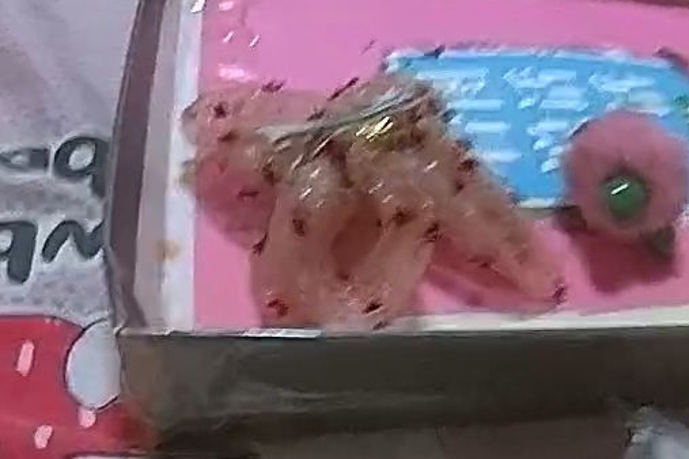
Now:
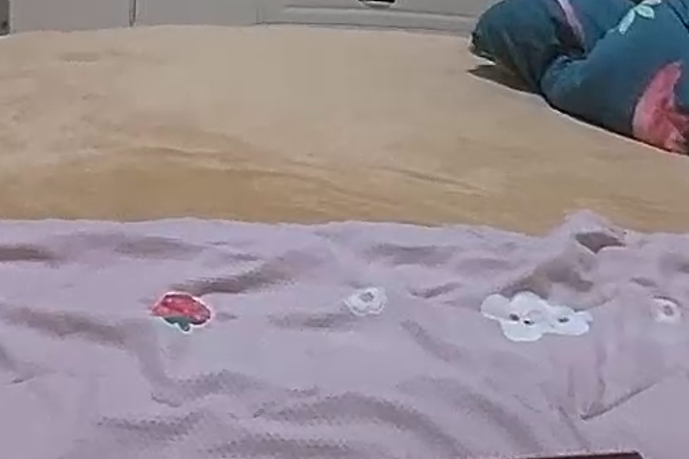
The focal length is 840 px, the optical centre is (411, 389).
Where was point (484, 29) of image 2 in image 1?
out of view
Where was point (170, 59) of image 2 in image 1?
out of view
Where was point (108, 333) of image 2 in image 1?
out of view
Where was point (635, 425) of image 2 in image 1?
out of view
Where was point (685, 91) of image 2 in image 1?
out of view
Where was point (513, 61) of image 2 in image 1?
out of view
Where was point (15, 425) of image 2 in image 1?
out of view
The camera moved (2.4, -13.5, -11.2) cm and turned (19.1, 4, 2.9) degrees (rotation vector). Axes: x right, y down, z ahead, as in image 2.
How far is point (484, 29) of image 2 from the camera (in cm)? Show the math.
Same point in image 1: out of view, so can't triangulate
Estimated depth ≈ 143.4 cm
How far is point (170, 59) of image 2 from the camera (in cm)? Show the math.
Same point in image 1: out of view, so can't triangulate
Estimated depth ≈ 132.9 cm
